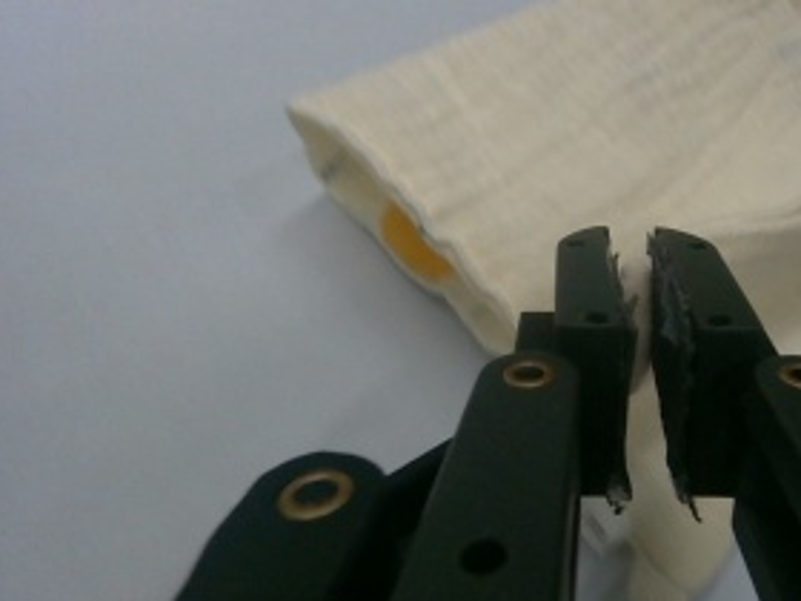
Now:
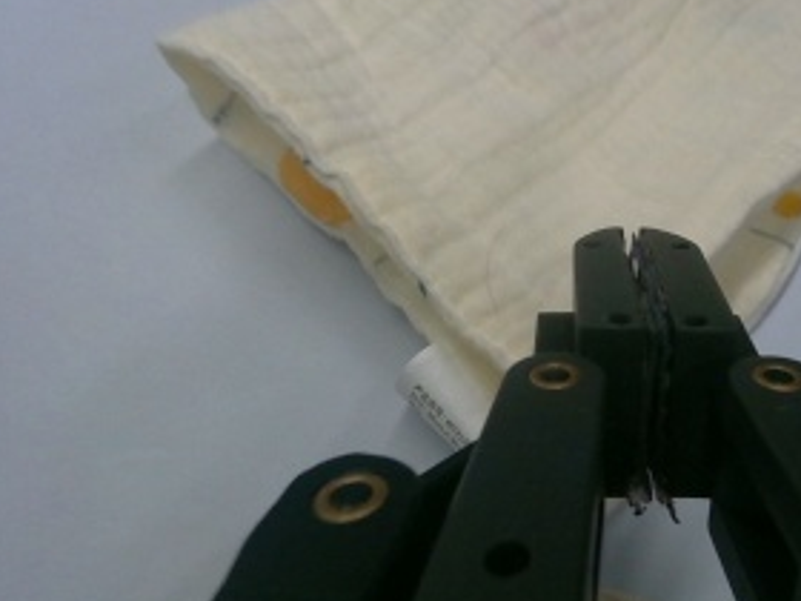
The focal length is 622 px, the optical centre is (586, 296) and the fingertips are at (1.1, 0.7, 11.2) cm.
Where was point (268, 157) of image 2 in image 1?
[371, 213]
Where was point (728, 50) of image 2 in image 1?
out of view
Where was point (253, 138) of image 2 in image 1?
[358, 195]
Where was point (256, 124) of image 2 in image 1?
[363, 182]
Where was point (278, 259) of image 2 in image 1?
[375, 310]
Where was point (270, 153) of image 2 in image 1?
[374, 208]
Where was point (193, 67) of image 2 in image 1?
[317, 126]
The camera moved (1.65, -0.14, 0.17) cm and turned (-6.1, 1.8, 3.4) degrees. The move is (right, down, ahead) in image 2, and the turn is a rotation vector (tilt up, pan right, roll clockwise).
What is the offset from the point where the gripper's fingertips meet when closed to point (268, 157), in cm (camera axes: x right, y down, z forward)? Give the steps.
In image 1: (371, 213)
Lens distortion: small
Without the rotation = (371, 213) rotated by (6.1, -1.8, -3.4) degrees = (338, 157)
Disparity in x = 338 − 268 = 70 px
Pixels from centre = 338 − 586 = -248 px
Depth = (focal length × move right − pixels from centre × move ahead) / disparity = (622 × 1.65 − (-248) × 0.17) / 70 = (1026.3 − (-42.16)) / 70 = 1068.46 / 70 = 15.3 cm
Right of the camera = (x − centre x) × depth / focal length = (268 − 586) × 15.3 / 622 = -7.8 cm
Down from the camera = (y − centre y) × depth / focal length = (157 − 296) × 15.3 / 622 = -3.4 cm
From the fingertips = (right, down, depth) − fingertips = (-7.8, -3.4, 15.3) − (1.1, 0.7, 11.2) = (-8.9, -4.1, 4.1) cm
Would closing now pinch that exact spot? no
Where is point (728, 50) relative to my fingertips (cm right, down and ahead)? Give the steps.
In image 1: out of view, so can't triangulate
Estimated depth ≈ 20.0 cm
Right of the camera = (x − centre x) × depth / focal length = (728 − 586) × 20.0 / 622 = 4.6 cm
Down from the camera = (y − centre y) × depth / focal length = (50 − 296) × 20.0 / 622 = -7.9 cm
From the fingertips = (right, down, depth) − fingertips = (4.6, -7.9, 20.0) − (1.1, 0.7, 11.2) = (3.5, -8.6, 8.8) cm
Would closing now pinch that exact spot? no
